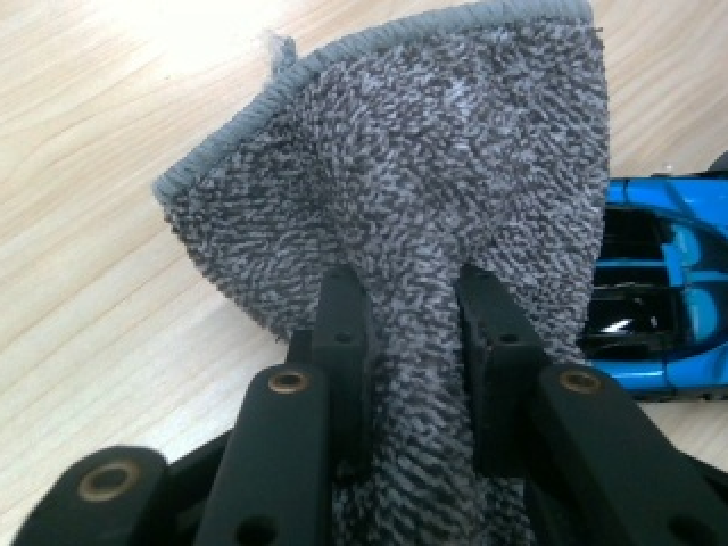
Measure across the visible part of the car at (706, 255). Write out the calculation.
Real size ≈ 6.5 cm
Edges: (705, 176), (710, 397)
Size in pixels = √((710 − 705)² + (397 − 176)²) = 221 px
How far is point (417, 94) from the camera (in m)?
0.087
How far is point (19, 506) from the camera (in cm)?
13.5
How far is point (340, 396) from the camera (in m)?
0.071
